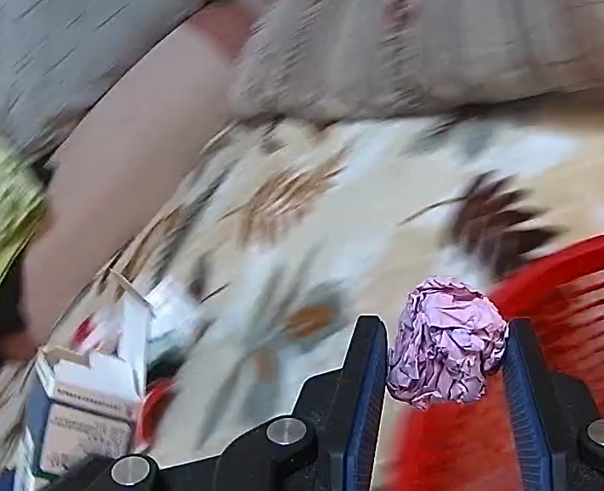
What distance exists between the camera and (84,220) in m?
0.870

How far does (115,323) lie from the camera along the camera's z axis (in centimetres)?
50.7

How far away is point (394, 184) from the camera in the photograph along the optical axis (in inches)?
16.14

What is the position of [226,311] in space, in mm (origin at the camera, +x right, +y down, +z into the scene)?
(-71, 61, 476)

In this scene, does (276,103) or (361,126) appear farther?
(276,103)

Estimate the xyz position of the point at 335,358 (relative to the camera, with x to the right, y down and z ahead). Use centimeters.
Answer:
(2.0, 7.3, 33.2)

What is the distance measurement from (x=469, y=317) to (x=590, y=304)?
0.582ft

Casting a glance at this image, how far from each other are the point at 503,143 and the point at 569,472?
320 mm

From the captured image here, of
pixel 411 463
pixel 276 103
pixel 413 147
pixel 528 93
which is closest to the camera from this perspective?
pixel 411 463

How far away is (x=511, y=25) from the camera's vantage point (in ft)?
1.027

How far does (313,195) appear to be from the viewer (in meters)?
0.510

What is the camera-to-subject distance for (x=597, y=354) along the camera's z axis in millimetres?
263

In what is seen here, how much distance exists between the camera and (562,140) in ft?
1.041

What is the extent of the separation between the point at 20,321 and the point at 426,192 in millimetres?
825

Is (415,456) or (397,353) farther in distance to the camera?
(415,456)

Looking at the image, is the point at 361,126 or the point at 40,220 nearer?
the point at 361,126

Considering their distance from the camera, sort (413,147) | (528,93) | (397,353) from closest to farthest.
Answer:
(397,353)
(528,93)
(413,147)

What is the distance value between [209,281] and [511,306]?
0.353 metres

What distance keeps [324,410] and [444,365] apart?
3.4 centimetres

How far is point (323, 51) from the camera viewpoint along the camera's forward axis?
0.622 metres

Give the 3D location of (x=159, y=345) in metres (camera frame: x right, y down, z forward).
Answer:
(-0.146, 0.100, 0.506)

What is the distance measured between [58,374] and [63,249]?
0.796 meters

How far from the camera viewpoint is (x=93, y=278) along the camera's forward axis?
0.870 meters
